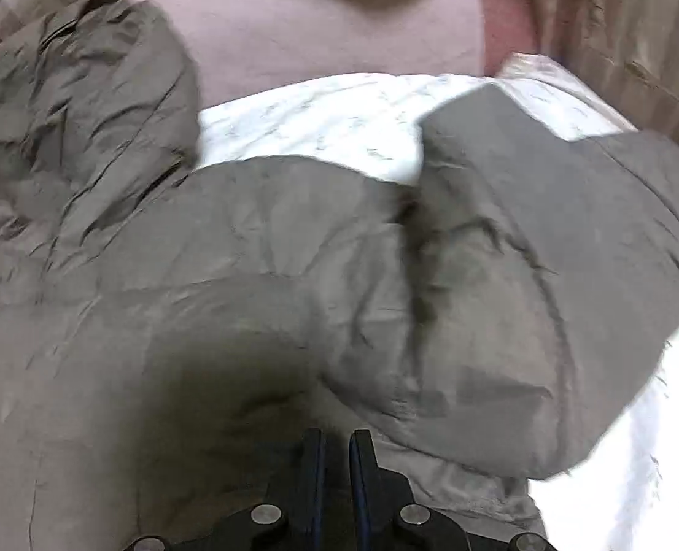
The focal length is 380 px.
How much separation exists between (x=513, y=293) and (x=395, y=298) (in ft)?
0.165

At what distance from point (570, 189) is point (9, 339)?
13.74 inches

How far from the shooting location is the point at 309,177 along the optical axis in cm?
22.8

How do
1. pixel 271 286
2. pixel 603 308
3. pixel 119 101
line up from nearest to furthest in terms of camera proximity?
pixel 603 308
pixel 271 286
pixel 119 101

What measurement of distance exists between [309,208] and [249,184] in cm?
4.9

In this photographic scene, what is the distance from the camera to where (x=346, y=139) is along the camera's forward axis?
30.3 cm

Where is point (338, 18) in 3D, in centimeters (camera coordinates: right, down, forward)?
(0.0, -29.1, 35.1)

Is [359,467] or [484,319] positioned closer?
[359,467]

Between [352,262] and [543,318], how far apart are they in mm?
96

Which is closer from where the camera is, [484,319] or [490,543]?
[490,543]

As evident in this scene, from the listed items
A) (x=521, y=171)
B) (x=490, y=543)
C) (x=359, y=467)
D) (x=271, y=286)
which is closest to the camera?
(x=490, y=543)

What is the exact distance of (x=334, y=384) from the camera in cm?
14.7

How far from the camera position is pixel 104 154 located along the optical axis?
0.757ft

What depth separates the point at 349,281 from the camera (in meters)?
0.177

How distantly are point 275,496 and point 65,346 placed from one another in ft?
0.600

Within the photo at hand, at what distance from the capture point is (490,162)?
14.5 cm

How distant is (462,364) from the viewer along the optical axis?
11.7 centimetres

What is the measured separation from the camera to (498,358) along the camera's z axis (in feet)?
0.368

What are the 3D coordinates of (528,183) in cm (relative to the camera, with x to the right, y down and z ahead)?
(7.7, -4.1, 14.0)

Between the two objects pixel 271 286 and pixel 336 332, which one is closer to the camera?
pixel 336 332

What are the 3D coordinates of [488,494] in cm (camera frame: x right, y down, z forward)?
(5.8, 8.0, 11.7)

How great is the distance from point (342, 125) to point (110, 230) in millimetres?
209

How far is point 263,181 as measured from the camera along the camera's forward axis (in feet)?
0.763
